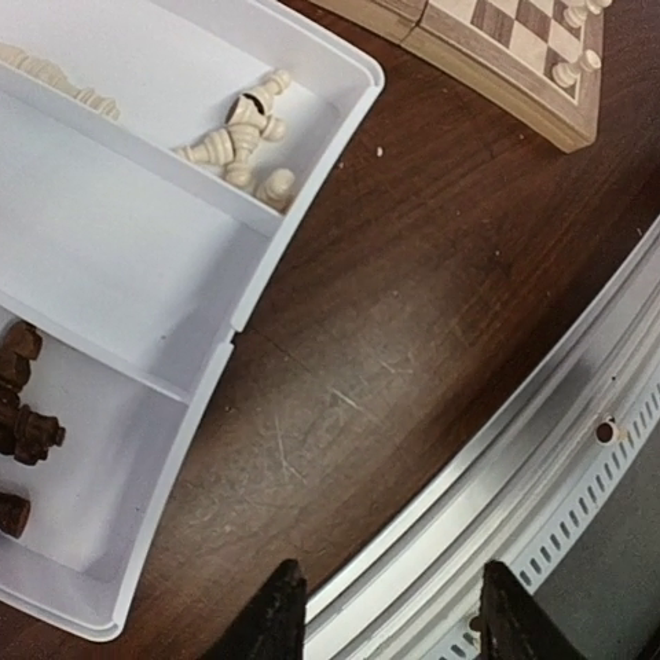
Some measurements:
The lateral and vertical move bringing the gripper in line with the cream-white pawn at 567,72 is 11.0 cm right and 14.3 cm up.
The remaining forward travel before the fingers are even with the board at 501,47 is 22.6 cm.
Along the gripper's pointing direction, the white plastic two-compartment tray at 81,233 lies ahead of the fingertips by 10.4 cm.
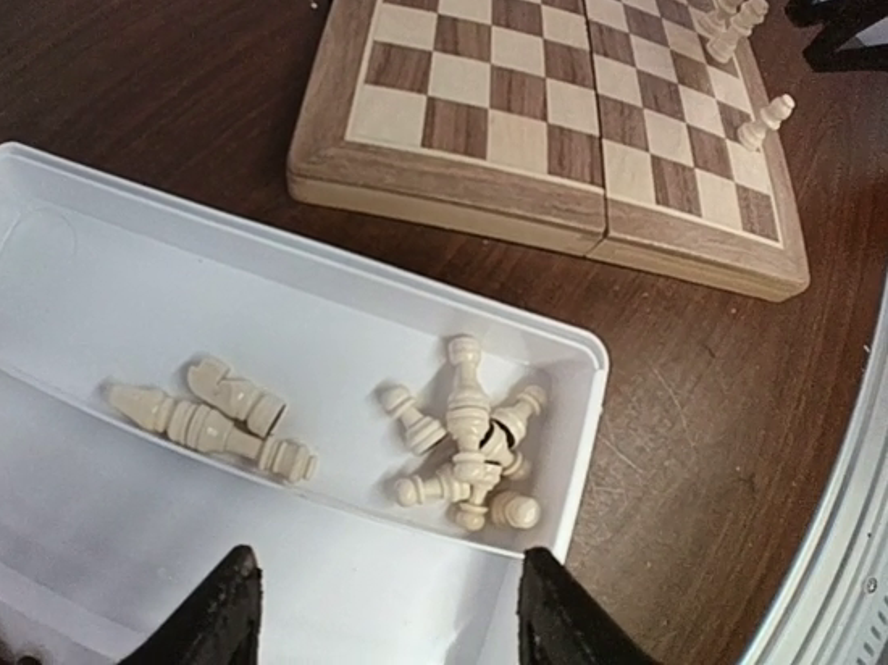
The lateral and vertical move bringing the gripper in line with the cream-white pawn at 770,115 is 21.4 cm right and 7.9 cm up.
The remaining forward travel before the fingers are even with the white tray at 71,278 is 13.2 cm.
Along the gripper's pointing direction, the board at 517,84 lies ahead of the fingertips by 21.0 cm.
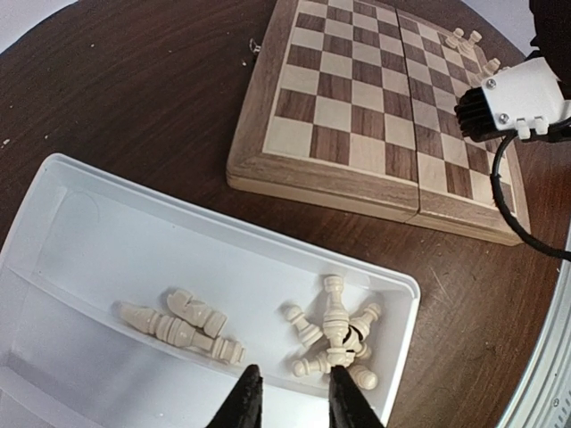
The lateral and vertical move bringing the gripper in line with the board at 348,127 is 4.0 cm right and 6.3 cm up.
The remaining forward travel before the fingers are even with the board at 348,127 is 17.2 cm.
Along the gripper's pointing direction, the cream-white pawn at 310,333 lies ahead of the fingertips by 7.3 cm.
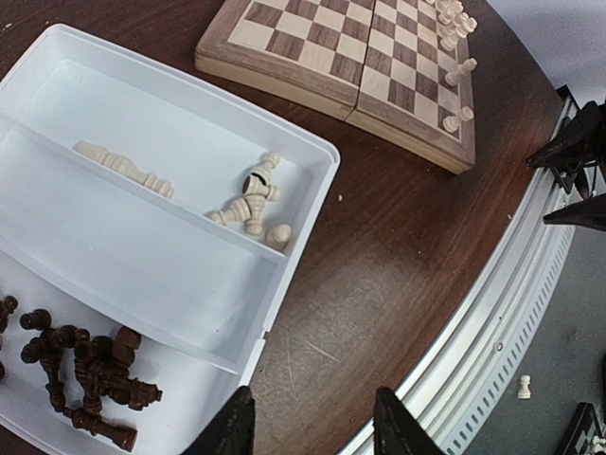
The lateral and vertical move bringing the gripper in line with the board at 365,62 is 4.7 cm right and 12.7 cm up.
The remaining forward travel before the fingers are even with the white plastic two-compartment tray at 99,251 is 10.3 cm.
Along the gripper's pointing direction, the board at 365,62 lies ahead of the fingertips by 24.9 cm.
